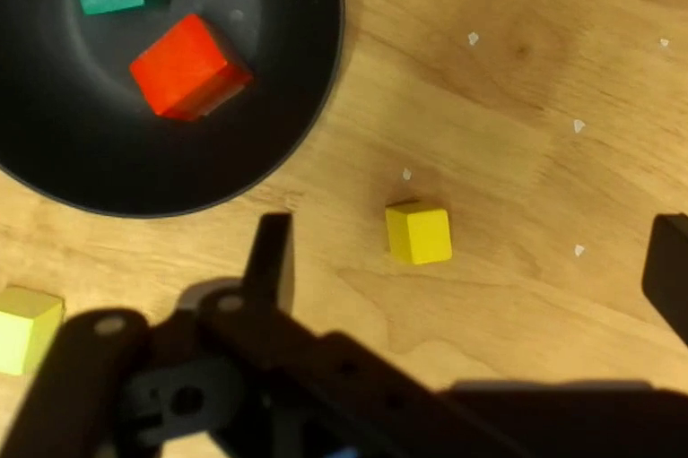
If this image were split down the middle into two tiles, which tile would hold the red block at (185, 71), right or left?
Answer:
Left.
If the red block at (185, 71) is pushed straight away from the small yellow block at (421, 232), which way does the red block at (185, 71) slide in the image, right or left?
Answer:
Left.
